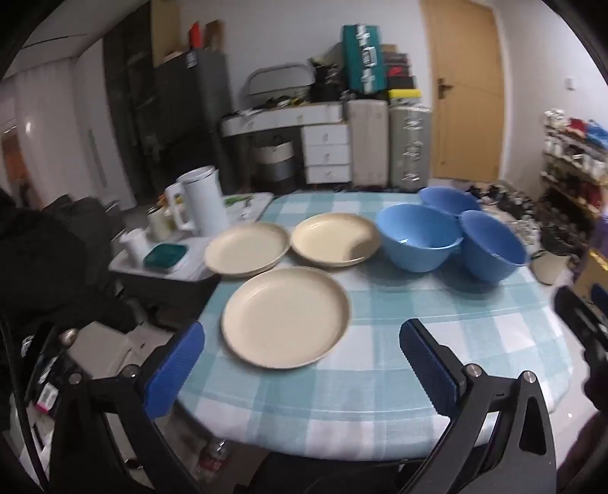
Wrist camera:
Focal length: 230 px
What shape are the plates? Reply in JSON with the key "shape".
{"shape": "round"}
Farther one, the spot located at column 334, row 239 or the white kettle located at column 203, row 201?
white kettle
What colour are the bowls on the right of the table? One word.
Blue
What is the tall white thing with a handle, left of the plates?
It is a jug or kettle.
